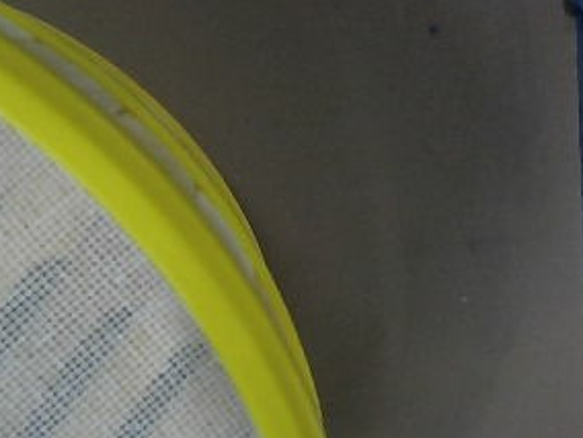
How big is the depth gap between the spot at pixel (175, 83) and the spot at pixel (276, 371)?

~0.119 meters

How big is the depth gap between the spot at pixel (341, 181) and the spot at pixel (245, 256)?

~0.112 meters

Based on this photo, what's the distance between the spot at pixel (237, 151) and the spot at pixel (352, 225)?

~0.037 meters

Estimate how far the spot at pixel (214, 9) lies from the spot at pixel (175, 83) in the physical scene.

~0.021 meters

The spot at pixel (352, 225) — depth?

~0.260 meters

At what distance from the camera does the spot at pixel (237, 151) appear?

~0.254 meters

